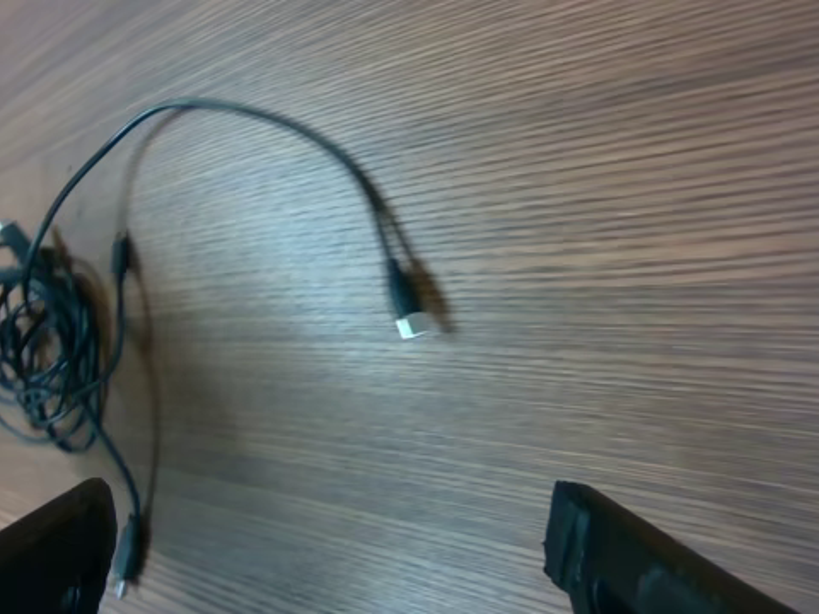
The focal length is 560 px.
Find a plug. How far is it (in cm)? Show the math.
Position in the image: (415, 323)
Endpoints: (387, 266), (419, 334)
Span in pixels = sqrt((419 - 387)^2 + (334 - 266)^2) = 75 px
Real span: about 2.6 cm
Depth = focal length * real span / span in pixels = 560 * 2.6 / 75 = 19.4 cm
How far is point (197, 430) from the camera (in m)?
0.263
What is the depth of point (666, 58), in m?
0.148
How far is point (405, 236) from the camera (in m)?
0.195
